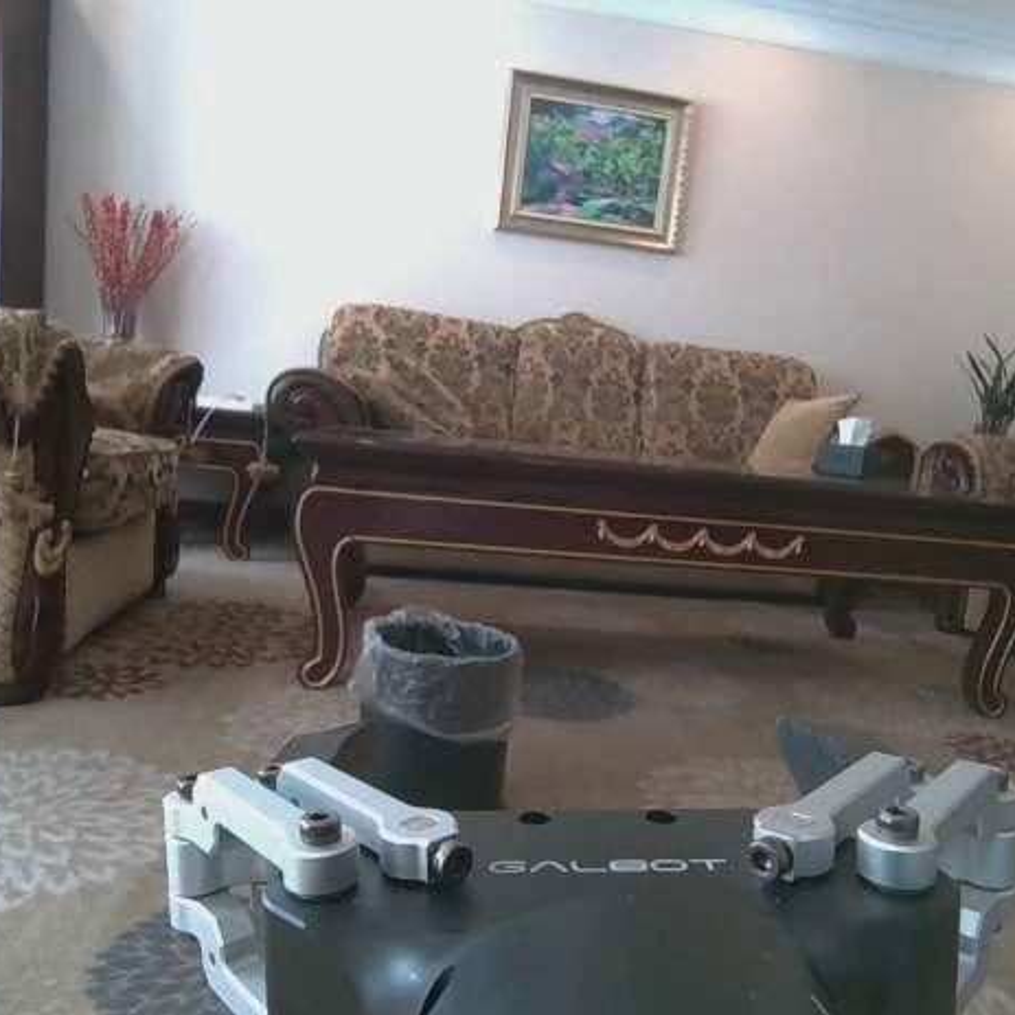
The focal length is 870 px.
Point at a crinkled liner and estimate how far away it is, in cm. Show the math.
Location: (435, 674)
Opposite edges: (361, 654), (518, 696)
Size in the image = sqrt((518 - 361)**2 + (696 - 654)**2) = 163 px
Real size ~ 22.4 cm
Distance = focal length * real size / size in the image = 870 * 22.4 / 163 = 119.6 cm
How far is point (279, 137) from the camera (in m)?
3.54
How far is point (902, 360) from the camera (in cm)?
407.4
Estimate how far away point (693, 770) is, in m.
1.53
